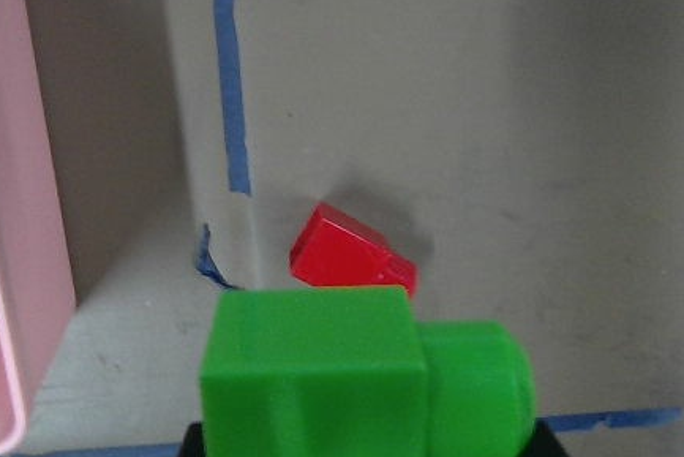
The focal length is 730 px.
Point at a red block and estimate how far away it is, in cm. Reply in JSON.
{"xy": [337, 252], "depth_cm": 33.0}
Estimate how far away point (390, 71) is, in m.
0.345
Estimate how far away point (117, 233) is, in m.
0.358
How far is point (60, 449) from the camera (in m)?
0.383
